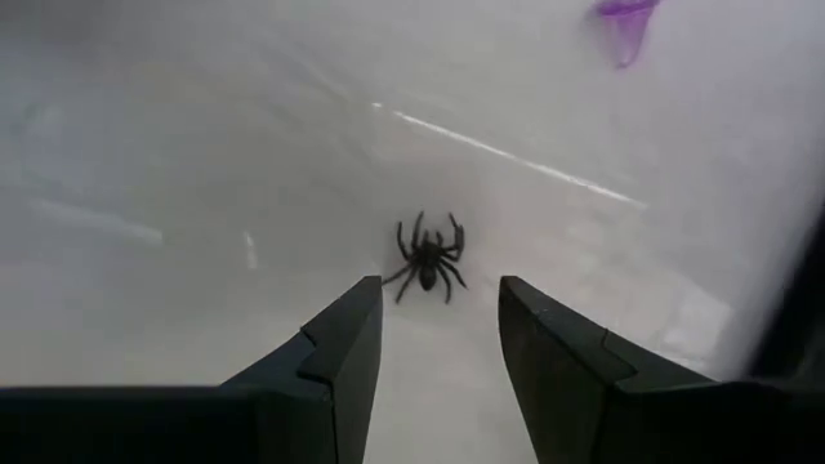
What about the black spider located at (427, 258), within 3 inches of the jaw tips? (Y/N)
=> Y.
